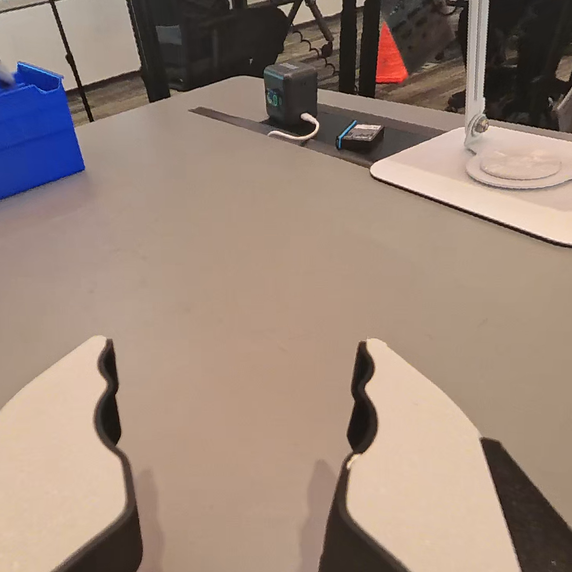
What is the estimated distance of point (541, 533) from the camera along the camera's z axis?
0.223 ft

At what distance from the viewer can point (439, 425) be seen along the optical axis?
92mm

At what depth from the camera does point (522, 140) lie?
49.3 centimetres

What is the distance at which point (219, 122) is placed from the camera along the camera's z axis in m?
0.68

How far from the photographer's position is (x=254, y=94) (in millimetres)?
790

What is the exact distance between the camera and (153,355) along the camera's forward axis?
0.28 meters

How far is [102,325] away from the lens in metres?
0.31

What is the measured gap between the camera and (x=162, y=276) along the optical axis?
0.35m

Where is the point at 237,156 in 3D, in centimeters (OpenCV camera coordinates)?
(-6.4, -14.9, 56.2)

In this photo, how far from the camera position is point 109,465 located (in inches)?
2.83

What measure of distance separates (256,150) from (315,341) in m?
0.36

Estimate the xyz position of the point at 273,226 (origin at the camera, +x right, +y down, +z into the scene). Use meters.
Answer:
(-0.015, -0.048, 0.408)

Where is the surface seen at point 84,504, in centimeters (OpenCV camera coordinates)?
(-3.4, 3.6, 6.3)

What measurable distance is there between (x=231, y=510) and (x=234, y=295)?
17.0 centimetres
